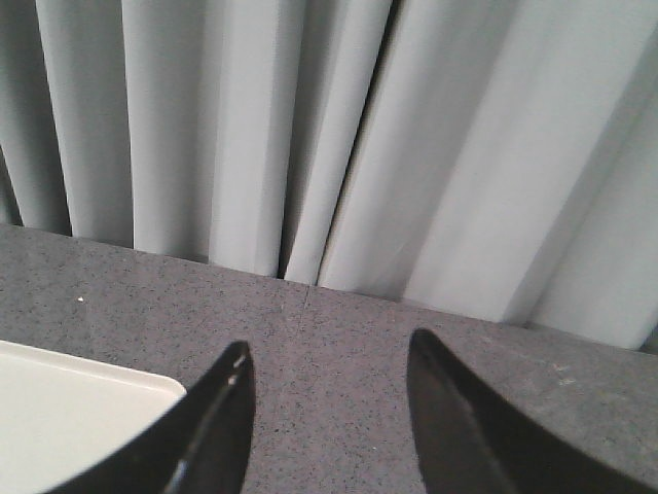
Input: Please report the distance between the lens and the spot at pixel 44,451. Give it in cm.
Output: 42 centimeters
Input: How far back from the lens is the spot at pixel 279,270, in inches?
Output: 26 inches
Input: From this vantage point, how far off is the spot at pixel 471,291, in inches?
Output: 25 inches
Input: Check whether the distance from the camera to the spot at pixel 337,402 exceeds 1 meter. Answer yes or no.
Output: no
